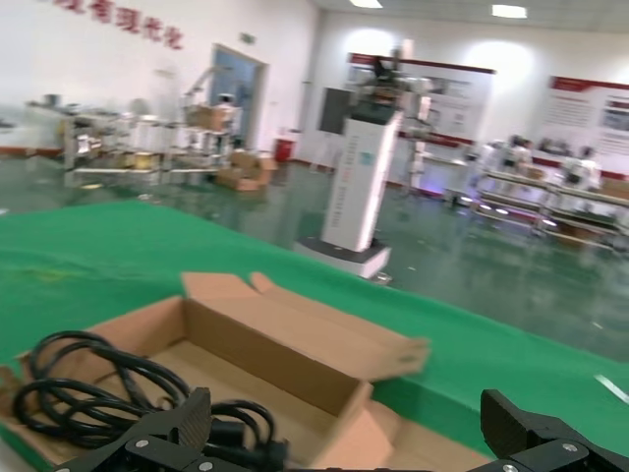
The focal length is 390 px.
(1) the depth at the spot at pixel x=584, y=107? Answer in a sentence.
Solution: I'd say 549 centimeters.
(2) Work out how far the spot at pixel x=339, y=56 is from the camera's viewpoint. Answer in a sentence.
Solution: It's about 670 centimeters away.
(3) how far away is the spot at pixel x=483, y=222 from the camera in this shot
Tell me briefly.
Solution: About 562 centimeters.
